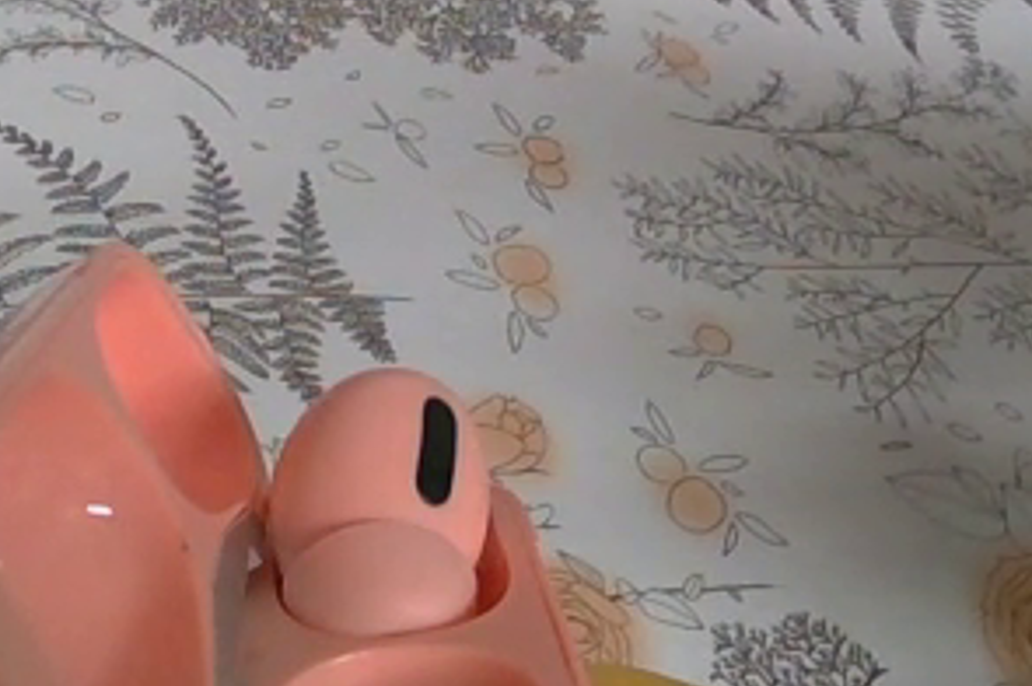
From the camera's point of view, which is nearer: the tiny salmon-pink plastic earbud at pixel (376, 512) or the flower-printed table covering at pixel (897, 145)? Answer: The tiny salmon-pink plastic earbud
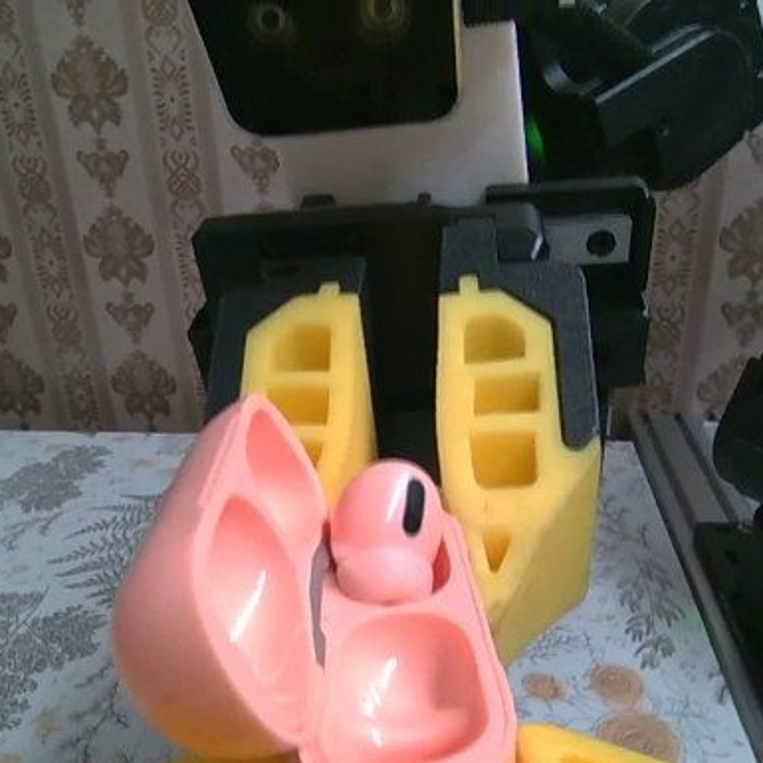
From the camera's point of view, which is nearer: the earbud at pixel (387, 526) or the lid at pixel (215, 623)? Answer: The lid
